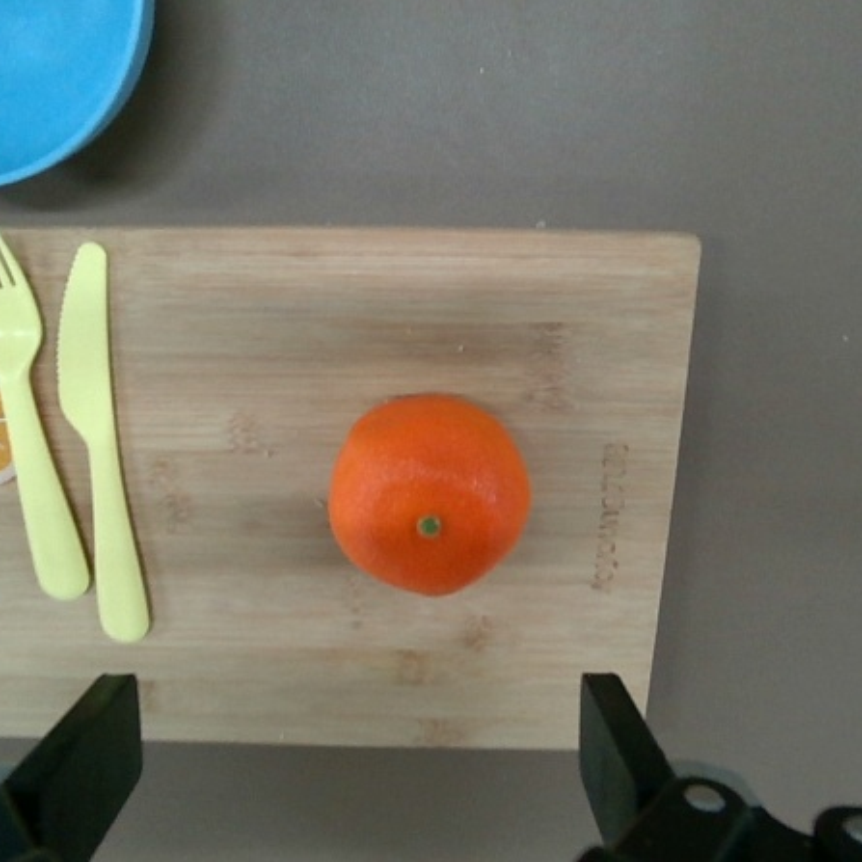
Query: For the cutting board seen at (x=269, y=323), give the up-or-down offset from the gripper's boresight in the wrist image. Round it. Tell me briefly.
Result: Around 8 centimetres up, I think.
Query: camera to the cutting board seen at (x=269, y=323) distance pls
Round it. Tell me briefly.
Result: Somewhere near 29 centimetres.
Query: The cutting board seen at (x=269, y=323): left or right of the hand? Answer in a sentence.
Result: I'd say left.
